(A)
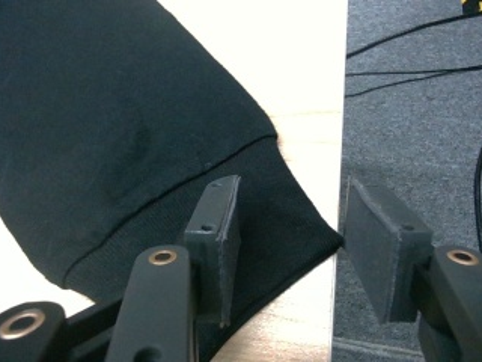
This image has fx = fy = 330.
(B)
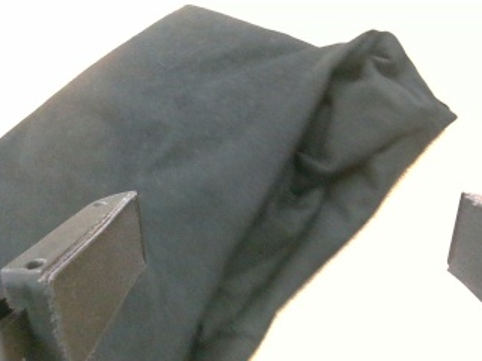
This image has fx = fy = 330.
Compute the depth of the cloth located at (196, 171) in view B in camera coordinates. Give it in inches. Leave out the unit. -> 7.5
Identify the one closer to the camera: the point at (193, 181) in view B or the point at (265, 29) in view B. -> point at (193, 181) in view B
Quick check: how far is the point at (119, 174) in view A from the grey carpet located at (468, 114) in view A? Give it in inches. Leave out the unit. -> 37.8
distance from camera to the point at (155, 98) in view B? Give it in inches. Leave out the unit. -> 9.0
